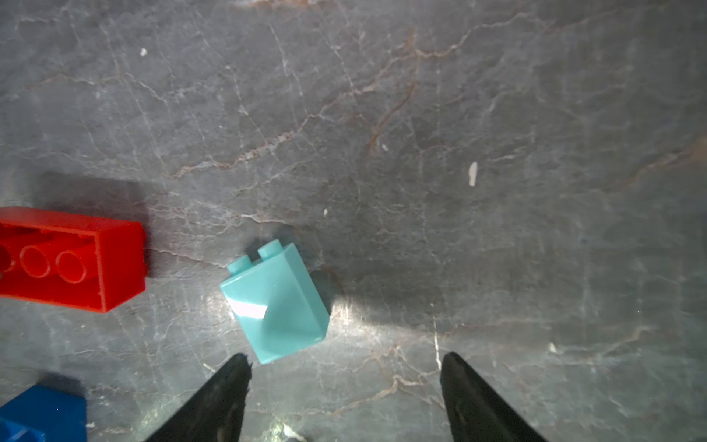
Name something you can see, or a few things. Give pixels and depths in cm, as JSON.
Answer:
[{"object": "loose cyan brick", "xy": [275, 302], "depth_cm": 10.1}]

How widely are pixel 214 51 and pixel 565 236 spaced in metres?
0.160

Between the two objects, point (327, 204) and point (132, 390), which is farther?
point (132, 390)

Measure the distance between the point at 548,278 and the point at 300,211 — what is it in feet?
0.360

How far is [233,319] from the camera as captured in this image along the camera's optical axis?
0.123 meters

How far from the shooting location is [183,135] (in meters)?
0.108

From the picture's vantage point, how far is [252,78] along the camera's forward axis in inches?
3.97

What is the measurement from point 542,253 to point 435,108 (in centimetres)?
7.2

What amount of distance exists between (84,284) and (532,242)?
192 mm

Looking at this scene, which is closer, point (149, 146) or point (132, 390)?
point (149, 146)

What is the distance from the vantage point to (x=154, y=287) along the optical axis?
0.123m

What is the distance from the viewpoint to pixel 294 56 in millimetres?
98

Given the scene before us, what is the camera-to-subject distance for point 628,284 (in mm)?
102

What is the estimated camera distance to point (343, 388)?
0.407 feet

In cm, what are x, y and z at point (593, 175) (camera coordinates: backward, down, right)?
(-9.6, -1.6, 9.6)

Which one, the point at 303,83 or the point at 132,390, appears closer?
the point at 303,83

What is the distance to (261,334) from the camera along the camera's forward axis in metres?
0.105

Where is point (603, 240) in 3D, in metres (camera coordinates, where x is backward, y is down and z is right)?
(-0.100, 0.008, 0.104)
